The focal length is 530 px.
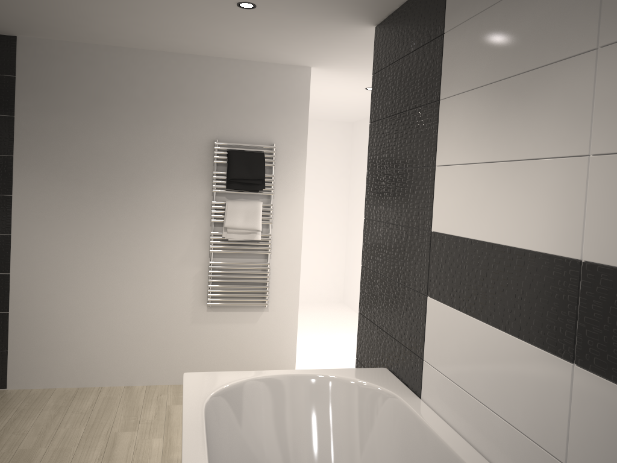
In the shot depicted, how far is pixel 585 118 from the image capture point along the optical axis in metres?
1.43

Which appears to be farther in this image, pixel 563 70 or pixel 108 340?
pixel 108 340

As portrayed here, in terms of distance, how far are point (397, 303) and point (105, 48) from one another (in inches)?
111

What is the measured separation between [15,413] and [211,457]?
2081 mm

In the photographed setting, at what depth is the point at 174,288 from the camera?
409cm

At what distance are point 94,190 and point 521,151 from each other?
3.16 metres

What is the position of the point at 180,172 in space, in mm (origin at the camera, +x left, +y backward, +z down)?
(971, -4050, -312)

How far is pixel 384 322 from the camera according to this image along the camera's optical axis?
9.14 ft

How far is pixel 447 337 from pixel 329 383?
70 centimetres

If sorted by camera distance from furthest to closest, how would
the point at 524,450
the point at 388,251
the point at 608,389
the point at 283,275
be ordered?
the point at 283,275 → the point at 388,251 → the point at 524,450 → the point at 608,389

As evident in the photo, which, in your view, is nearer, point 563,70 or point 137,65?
point 563,70

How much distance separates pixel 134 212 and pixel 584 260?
3.28 metres

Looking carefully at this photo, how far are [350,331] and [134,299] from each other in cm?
276

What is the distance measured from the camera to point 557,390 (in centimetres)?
150

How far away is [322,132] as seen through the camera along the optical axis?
735 cm

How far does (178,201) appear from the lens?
4060 millimetres

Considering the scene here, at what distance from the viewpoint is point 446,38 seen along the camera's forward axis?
223 cm

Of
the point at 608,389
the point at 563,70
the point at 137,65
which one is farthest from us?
the point at 137,65

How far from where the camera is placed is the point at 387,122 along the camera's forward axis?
112 inches

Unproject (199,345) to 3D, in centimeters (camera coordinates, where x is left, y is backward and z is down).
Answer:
(85, -415, 102)

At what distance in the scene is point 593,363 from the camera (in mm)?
1369

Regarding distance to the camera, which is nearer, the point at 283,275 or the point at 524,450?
the point at 524,450

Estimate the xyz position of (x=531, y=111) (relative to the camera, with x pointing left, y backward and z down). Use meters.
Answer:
(-0.69, -1.66, -0.32)
